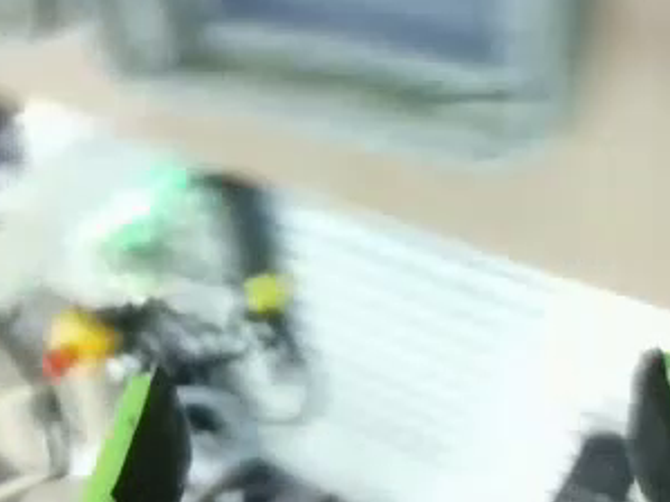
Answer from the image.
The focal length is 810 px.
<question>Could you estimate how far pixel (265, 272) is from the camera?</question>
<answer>0.847m.</answer>
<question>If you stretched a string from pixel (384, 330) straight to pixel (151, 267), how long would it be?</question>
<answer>0.279m.</answer>
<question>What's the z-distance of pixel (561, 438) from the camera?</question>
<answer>0.761m.</answer>
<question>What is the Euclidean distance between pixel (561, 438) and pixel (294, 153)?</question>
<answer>0.397m.</answer>
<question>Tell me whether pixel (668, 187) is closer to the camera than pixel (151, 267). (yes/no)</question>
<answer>Yes.</answer>
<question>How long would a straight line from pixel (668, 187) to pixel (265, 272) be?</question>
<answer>0.492m.</answer>
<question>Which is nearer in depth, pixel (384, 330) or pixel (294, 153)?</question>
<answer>Pixel (294, 153).</answer>
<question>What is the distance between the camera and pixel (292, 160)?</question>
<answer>0.574m.</answer>
